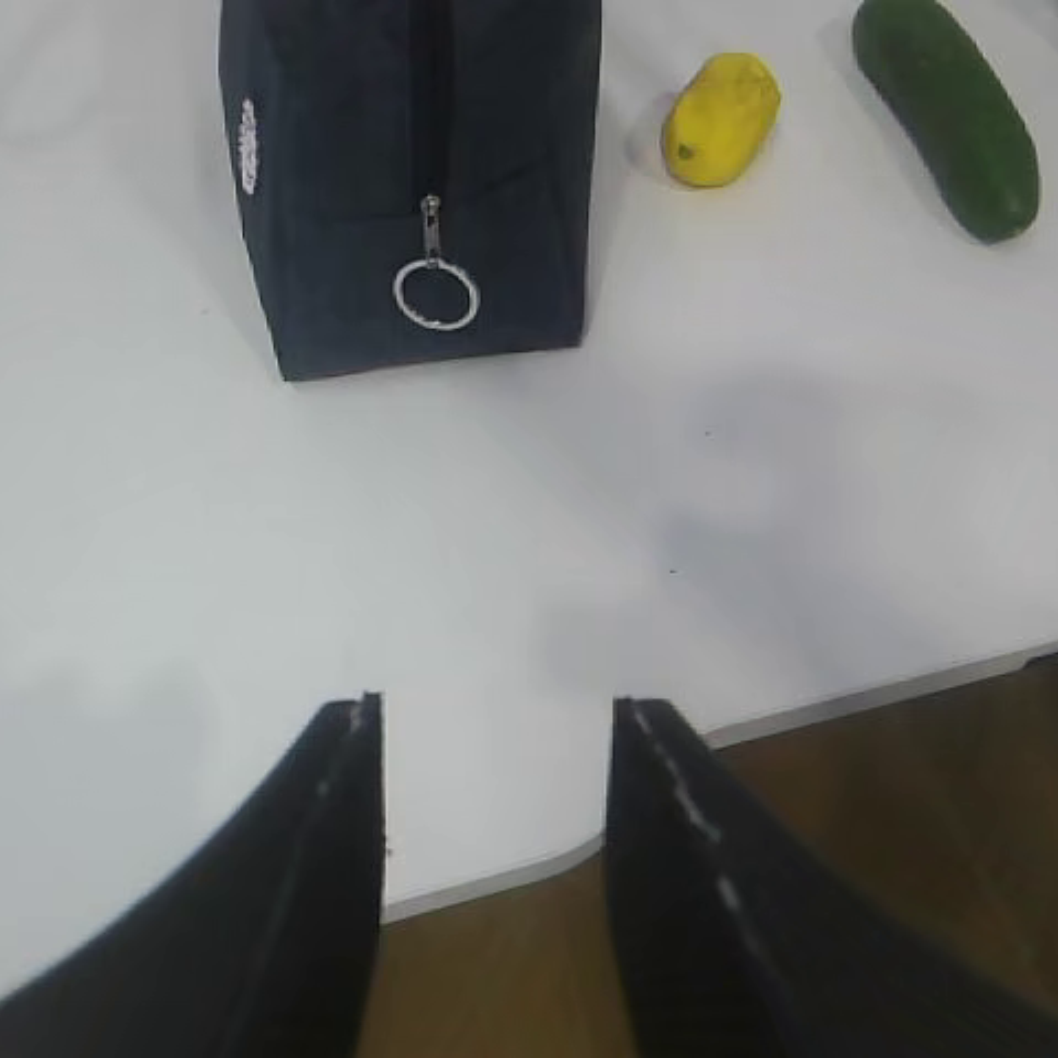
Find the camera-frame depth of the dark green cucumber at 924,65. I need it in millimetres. 496 mm
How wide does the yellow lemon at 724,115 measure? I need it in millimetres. 40 mm
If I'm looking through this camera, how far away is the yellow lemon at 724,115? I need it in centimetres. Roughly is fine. 47 cm
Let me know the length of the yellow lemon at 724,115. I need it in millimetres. 61 mm
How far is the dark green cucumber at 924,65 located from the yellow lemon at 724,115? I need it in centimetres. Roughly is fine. 11 cm
